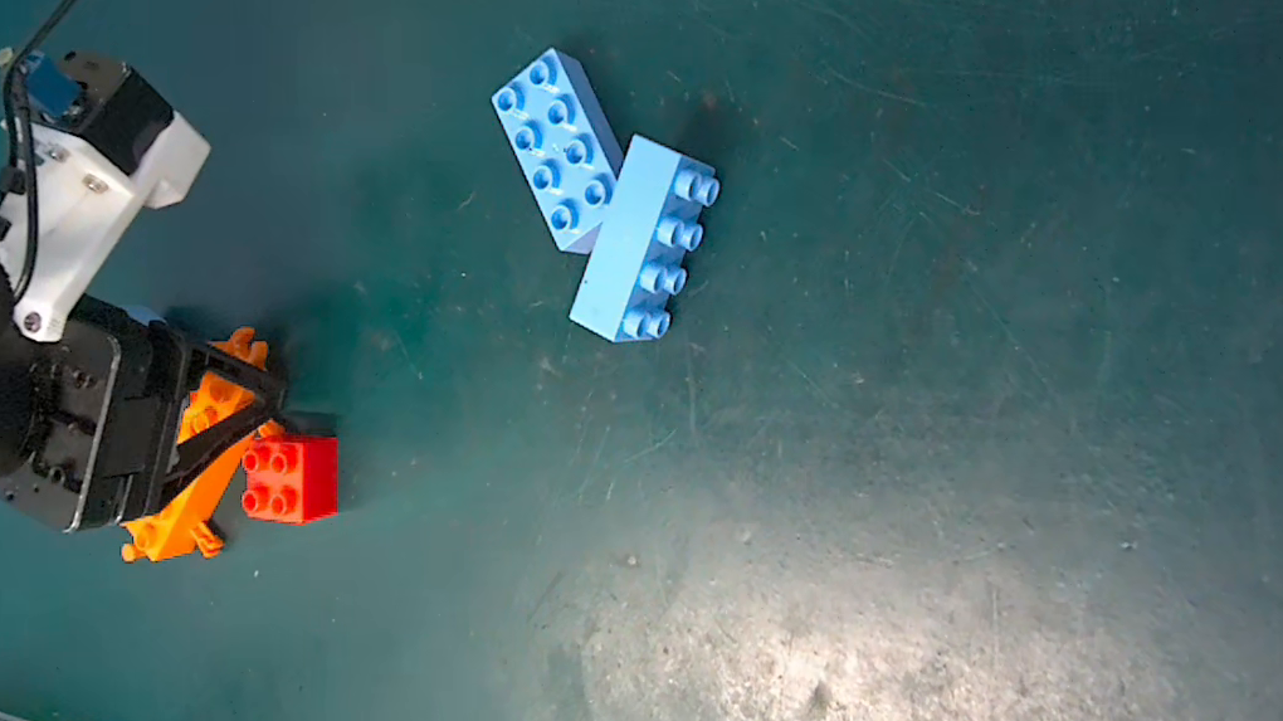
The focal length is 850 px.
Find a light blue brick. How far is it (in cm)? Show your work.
Position in the image: (650, 233)
Edges: (612, 339), (679, 154)
Apparent size = sqrt((679 - 612)^2 + (339 - 154)^2) = 197 px
Physical size ≈ 6.2 cm
Distance from the camera = focal length * physical size / apparent size = 850 * 6.2 / 197 = 26.8 cm
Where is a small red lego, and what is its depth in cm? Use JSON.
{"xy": [289, 463], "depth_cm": 35.8}
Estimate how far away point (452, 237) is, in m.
0.351
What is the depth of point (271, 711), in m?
0.387
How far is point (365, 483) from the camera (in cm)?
36.7
